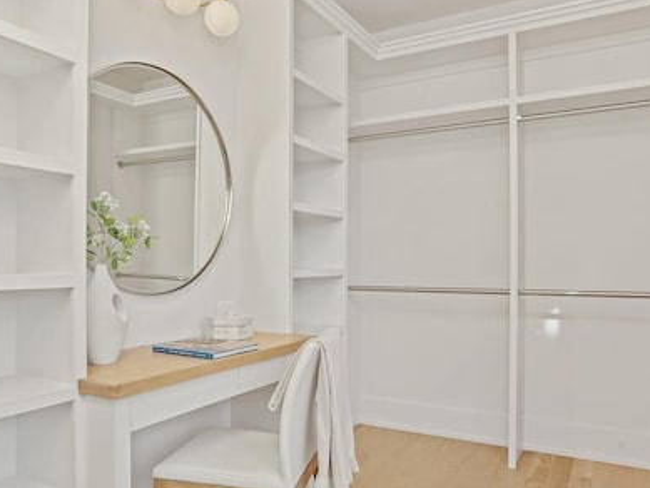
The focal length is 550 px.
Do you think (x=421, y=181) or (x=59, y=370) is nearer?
(x=59, y=370)

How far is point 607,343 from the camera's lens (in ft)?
9.78

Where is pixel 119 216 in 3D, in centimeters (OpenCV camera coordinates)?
(-73, -10, 197)

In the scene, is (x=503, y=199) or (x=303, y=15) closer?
(x=303, y=15)

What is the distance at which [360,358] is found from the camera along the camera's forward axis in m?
3.64

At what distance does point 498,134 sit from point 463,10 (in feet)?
2.38

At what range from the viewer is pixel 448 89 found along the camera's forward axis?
340cm

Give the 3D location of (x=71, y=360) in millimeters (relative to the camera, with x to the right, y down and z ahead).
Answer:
(-691, 317, 1483)

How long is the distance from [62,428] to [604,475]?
8.33 feet

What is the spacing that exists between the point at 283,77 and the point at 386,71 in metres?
1.23

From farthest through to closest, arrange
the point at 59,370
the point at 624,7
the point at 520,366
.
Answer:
the point at 520,366
the point at 624,7
the point at 59,370

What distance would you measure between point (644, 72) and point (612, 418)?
6.01ft

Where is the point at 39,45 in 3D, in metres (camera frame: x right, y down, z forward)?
(-0.72, -0.50, 1.42)

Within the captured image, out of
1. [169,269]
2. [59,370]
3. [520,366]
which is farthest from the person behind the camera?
[520,366]

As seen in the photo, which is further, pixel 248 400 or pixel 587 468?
pixel 587 468

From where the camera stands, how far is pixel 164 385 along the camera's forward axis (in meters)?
1.58

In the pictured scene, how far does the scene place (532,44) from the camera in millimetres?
3044

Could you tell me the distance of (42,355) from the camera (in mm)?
1544

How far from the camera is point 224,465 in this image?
1705mm

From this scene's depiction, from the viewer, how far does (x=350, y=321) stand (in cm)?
369

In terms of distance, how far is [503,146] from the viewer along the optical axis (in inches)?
127

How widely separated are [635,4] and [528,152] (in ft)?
2.85

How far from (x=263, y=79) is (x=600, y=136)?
1.83 m
